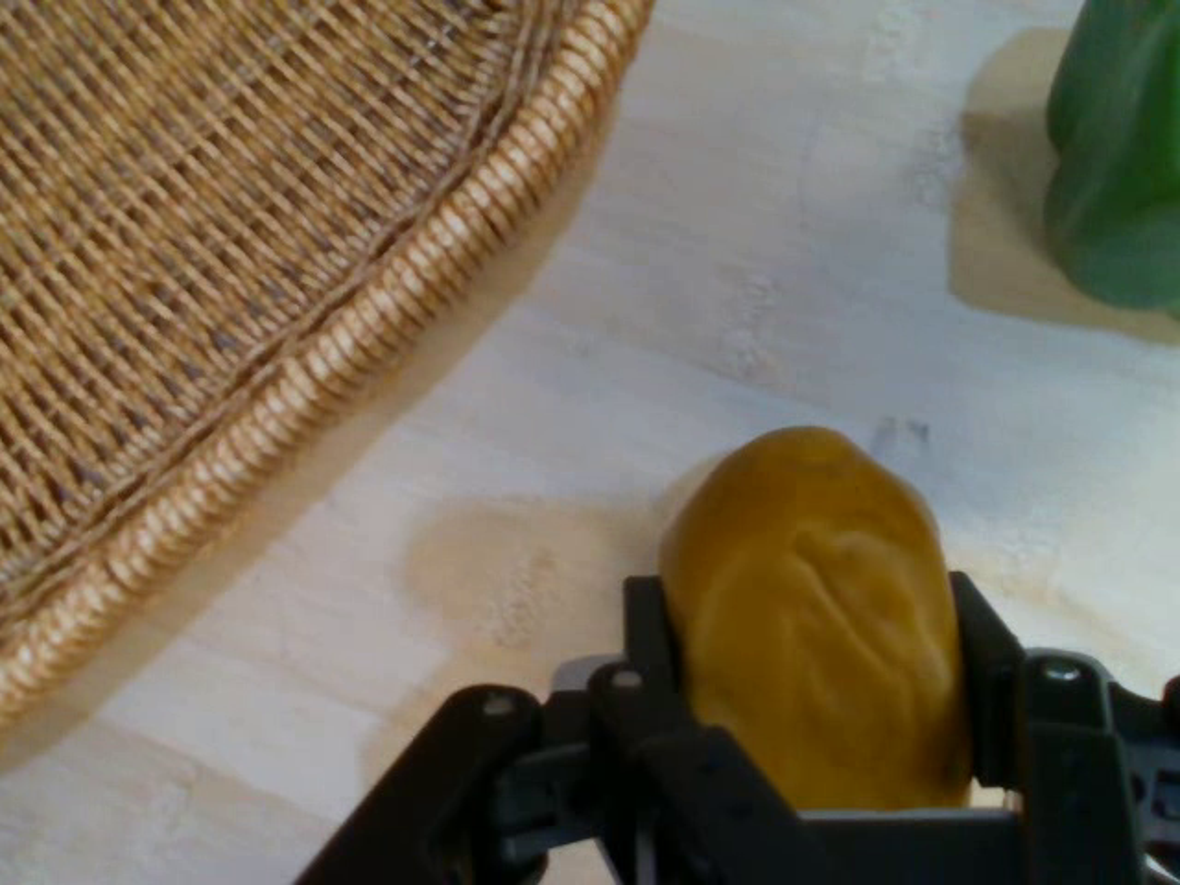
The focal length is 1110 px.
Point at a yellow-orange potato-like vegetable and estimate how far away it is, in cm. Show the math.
Position in the image: (812, 590)
Edge pixels: (682, 654), (953, 602)
Span in pixels = √((953 - 682)² + (654 - 602)²) = 276 px
Real span ≈ 3.9 cm
Distance = focal length · real span / span in pixels = 1110 · 3.9 / 276 = 15.7 cm
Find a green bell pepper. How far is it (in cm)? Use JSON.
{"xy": [1120, 155], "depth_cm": 18.4}
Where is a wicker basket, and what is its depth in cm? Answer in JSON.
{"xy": [240, 242], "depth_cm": 25.8}
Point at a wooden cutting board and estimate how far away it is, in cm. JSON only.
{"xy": [609, 424], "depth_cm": 25.8}
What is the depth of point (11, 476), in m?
0.260
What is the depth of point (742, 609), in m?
0.159
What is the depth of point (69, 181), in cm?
26.5
